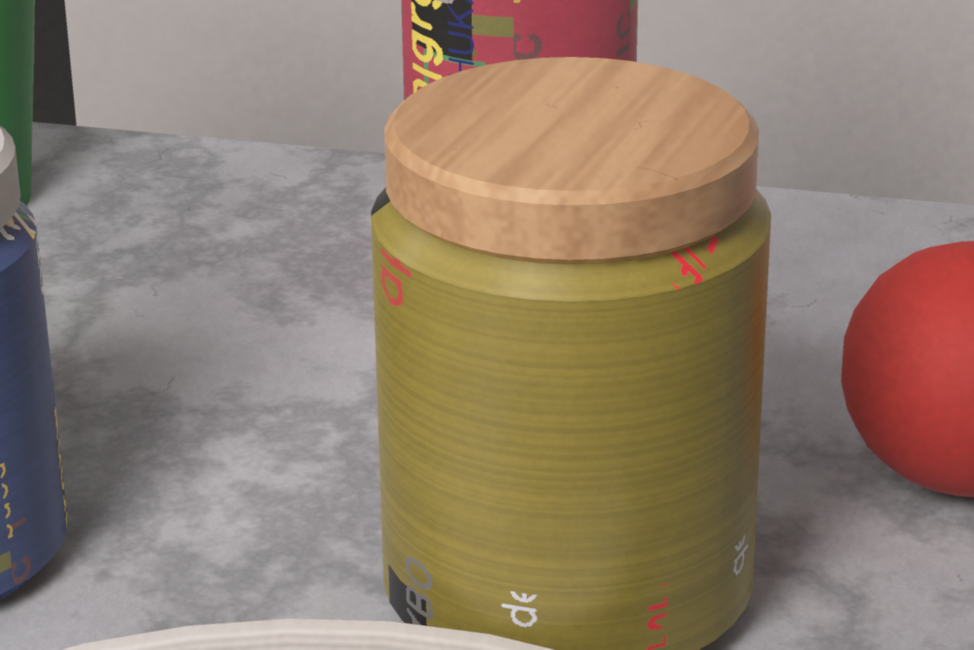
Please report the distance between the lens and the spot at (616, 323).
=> Around 17.2 in.
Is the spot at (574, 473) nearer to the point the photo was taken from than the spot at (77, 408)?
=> Yep
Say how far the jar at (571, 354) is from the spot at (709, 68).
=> That's roughly 24.2 in.
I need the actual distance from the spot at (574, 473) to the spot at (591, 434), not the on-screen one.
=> Around 0.3 in.
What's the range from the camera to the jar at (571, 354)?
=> Somewhere near 17.3 in.
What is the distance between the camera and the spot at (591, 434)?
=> Estimated at 17.6 in.
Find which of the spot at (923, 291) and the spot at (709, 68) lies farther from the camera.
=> That's the spot at (709, 68).
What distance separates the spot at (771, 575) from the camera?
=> Looks like 20.3 in.
